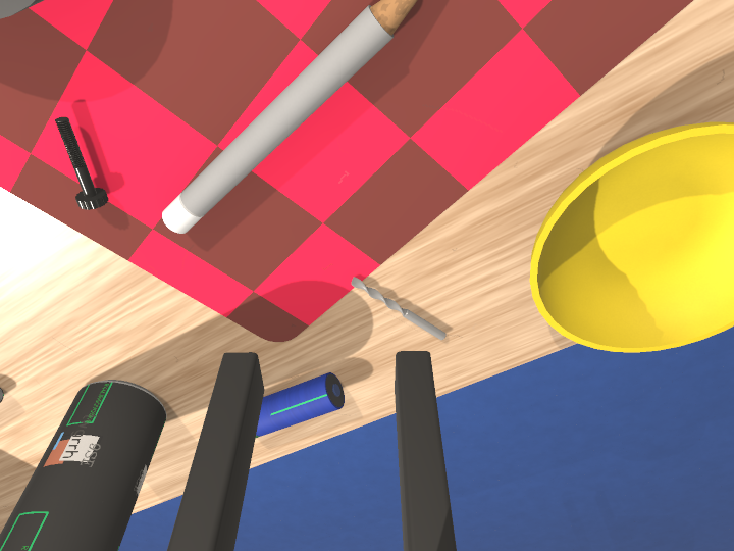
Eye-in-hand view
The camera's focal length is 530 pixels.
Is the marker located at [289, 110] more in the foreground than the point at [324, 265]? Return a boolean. True
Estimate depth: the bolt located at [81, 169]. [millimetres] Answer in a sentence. Relative to the camera, the bolt located at [81, 169] sits at a depth of 212 mm.
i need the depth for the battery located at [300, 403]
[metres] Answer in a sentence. The battery located at [300, 403] lies at roughly 0.291 m from the camera.
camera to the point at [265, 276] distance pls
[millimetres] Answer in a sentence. The point at [265, 276] lies at roughly 257 mm from the camera.
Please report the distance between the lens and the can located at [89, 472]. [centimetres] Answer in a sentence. The can located at [89, 472] appears at a camera distance of 26.1 cm.
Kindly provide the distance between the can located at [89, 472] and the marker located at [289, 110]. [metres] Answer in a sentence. Going straight from the can located at [89, 472] to the marker located at [289, 110] covers 0.204 m.
